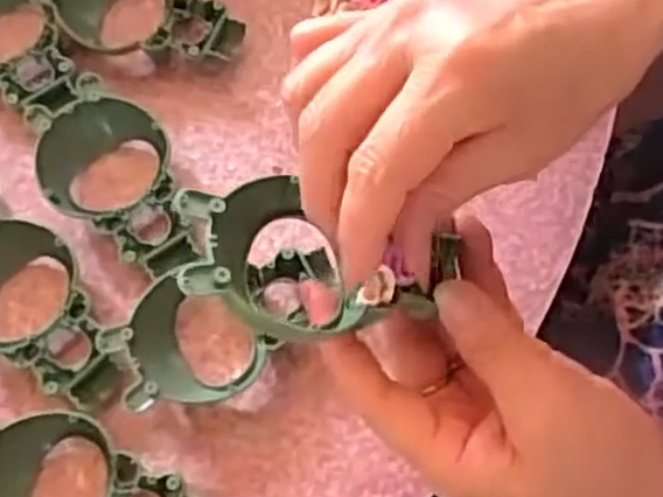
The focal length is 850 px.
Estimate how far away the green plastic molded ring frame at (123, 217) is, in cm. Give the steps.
Endpoints: (40, 136), (193, 252)
Real size ~ 9.1 cm
Size in the image = sqrt((193 - 40)**2 + (252 - 136)**2) = 192 px
Distance from the camera = focal length * real size / size in the image = 850 * 9.1 / 192 = 40.3 cm
